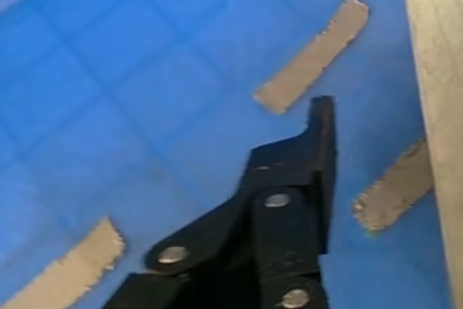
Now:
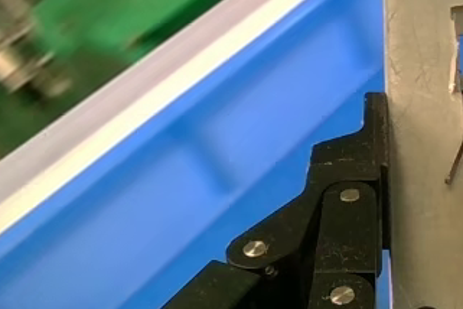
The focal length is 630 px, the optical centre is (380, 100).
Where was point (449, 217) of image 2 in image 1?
moved
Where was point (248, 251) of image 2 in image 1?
on the gripper
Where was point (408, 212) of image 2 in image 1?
moved
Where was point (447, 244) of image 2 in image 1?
moved
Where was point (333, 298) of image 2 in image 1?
on the gripper
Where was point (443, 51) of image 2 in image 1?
moved
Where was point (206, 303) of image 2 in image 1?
on the gripper
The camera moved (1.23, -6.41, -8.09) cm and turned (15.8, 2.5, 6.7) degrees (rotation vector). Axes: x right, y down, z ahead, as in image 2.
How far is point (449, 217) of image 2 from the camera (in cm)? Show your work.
Match in image 1: it moved, so can't triangulate
Estimated depth ≈ 14.3 cm
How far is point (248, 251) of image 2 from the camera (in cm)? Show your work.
Match in image 1: it moves with the camera, so can't triangulate
Estimated depth ≈ 10.6 cm
